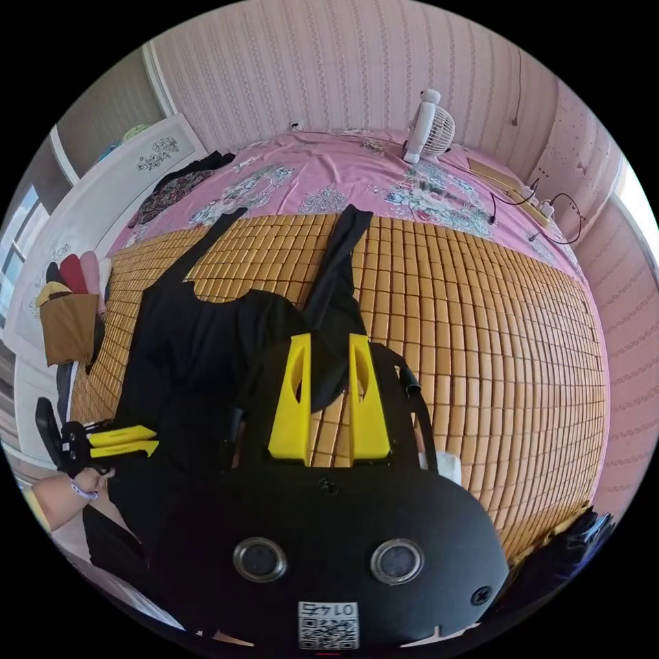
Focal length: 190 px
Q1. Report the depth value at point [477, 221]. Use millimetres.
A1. 341 mm.

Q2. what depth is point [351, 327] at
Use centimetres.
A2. 26 cm.

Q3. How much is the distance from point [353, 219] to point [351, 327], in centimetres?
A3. 24 cm.

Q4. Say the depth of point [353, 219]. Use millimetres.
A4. 342 mm.

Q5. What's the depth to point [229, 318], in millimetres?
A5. 282 mm.

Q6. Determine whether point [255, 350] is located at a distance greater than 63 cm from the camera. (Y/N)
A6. N.

